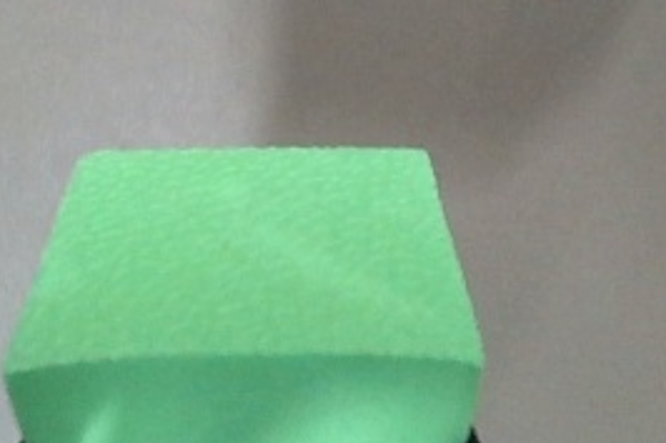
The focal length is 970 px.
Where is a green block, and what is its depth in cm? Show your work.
Position in the image: (244, 361)
Opposite edges: (16, 415), (471, 415)
Apparent span = 471 - 16 = 455 px
True span ≈ 5.9 cm
Distance from the camera = focal length * true span / apparent span = 970 * 5.9 / 455 = 12.6 cm
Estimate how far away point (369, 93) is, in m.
0.245
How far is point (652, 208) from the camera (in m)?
0.248
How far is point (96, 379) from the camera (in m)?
0.122
